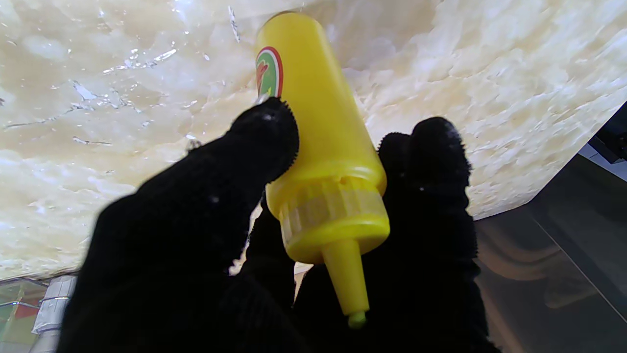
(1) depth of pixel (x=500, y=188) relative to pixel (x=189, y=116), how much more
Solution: 223 mm.
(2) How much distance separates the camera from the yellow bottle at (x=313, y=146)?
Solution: 92 mm.
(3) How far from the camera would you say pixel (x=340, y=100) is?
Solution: 106 mm.
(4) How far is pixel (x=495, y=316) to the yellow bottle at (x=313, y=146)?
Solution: 532 mm.
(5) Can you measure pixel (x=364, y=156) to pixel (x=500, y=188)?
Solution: 424 mm.
